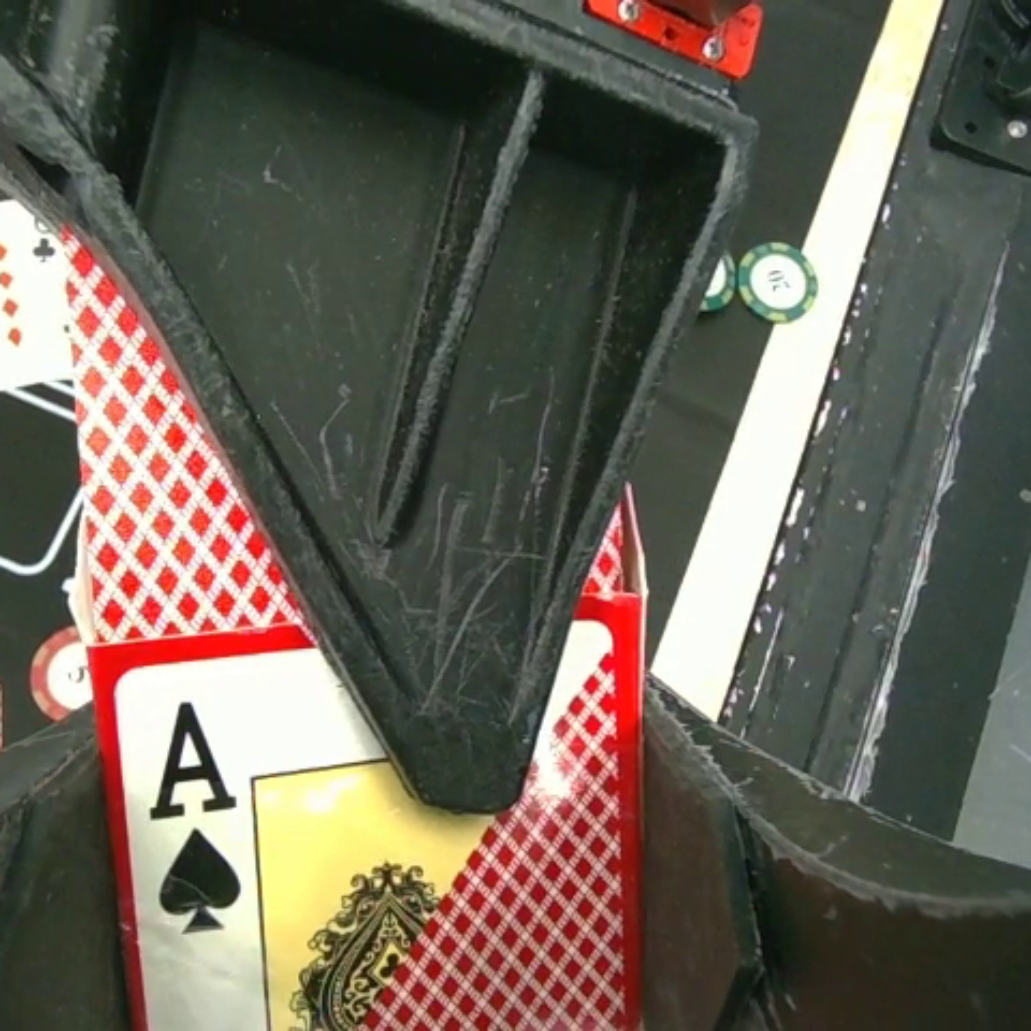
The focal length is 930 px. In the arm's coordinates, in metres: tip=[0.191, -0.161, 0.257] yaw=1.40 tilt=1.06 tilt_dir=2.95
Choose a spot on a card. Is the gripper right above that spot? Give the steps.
Card: at (293, 870)
Spot straight below the gripper: (400, 675)
Gap right in the image ≈ -0.013 m
Gap up in the image ≈ -0.026 m
Image right, in the arm's axes = (cos(yaw), sin(yaw)) = (cos(1.40), sin(1.40)) = (0.170, 0.985)
Image up, in the arm's axes = (-sin(yaw), cos(yaw)) = (-0.985, 0.170)
Move = gap right × image right + gap up × image up = -0.013 × (0.170, 0.985) + (-0.026) × (-0.985, 0.170) = (0.023, -0.017) m
Target = tip + move = (0.191, -0.161) + (0.023, -0.017) = (0.214, -0.178) m
Length of the move = √(0.023² + (-0.017)²) = 0.029 m
Lined up (within 0.02 m)? 0.029 ≥ 0.02, so no
